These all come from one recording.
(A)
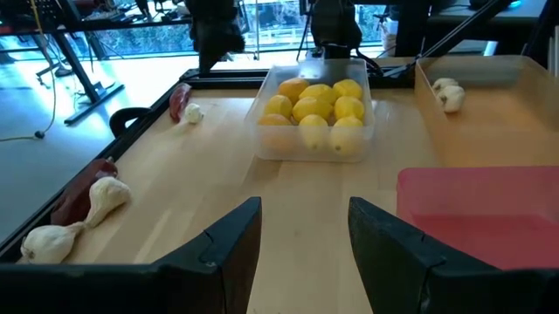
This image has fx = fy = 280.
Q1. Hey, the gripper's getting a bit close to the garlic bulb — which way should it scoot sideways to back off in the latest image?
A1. right

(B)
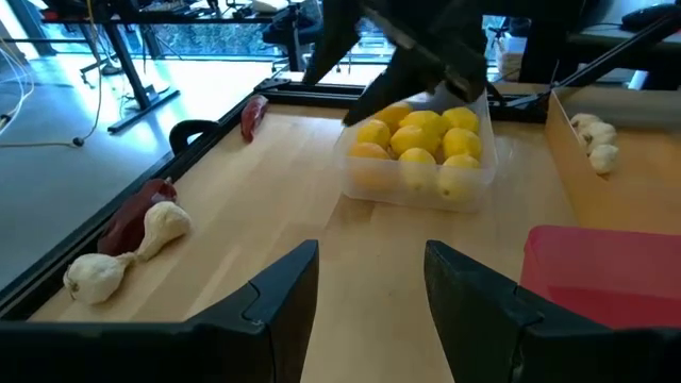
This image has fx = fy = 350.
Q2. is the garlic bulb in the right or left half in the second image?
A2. left

